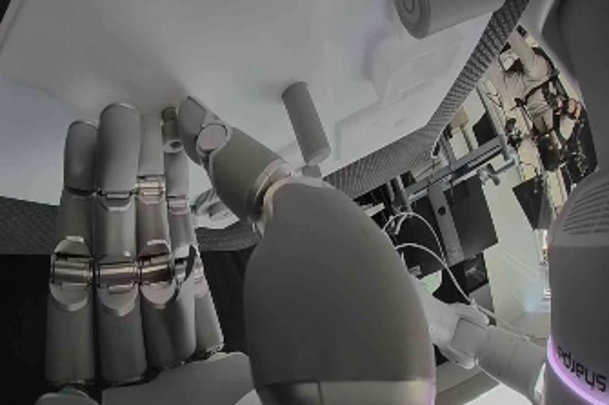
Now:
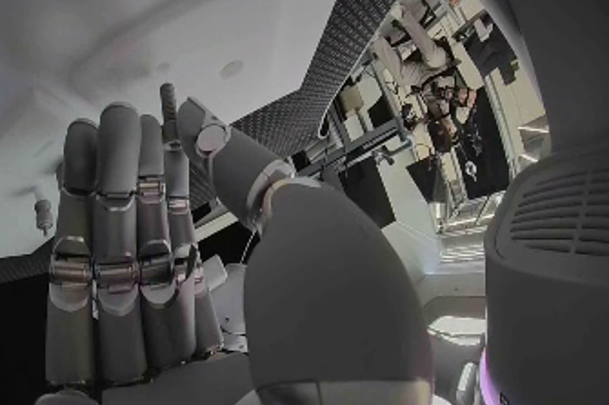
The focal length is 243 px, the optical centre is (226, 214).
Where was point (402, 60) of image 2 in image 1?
[505, 71]
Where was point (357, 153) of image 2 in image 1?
[462, 171]
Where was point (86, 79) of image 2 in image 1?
[344, 126]
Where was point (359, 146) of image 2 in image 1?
[464, 164]
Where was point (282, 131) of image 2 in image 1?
[406, 152]
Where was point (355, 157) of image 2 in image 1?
[460, 175]
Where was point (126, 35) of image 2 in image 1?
[368, 110]
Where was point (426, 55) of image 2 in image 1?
[526, 65]
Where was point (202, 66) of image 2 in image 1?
[388, 122]
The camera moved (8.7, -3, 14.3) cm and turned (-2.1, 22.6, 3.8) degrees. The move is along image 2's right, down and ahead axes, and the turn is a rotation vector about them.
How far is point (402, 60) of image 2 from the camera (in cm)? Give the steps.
Same point in image 1: (505, 71)
Lens distortion: too large to triangulate
Estimated depth ≈ 170.0 cm
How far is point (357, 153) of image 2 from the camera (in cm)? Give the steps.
Same point in image 1: (462, 171)
Lens distortion: too large to triangulate
Estimated depth ≈ 113.3 cm
